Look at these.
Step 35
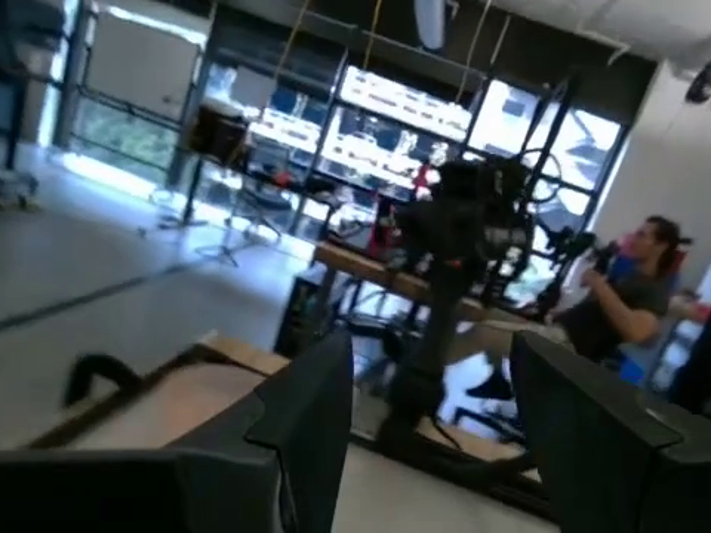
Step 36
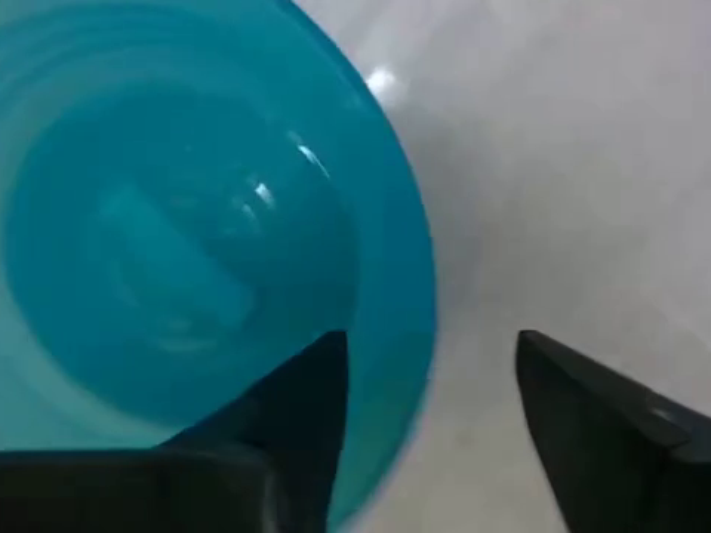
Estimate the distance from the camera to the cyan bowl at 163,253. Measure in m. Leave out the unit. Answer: 0.13
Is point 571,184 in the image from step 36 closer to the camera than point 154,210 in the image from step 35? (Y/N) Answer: Y
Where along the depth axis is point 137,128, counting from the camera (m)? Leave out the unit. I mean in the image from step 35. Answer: 3.68
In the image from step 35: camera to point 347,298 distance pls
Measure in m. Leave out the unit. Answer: 3.16
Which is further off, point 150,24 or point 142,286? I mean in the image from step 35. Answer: point 150,24
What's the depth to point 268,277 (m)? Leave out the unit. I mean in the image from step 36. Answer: 0.13
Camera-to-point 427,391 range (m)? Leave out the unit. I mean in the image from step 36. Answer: 0.13
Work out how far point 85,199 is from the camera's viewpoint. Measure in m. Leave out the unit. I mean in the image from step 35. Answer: 3.85
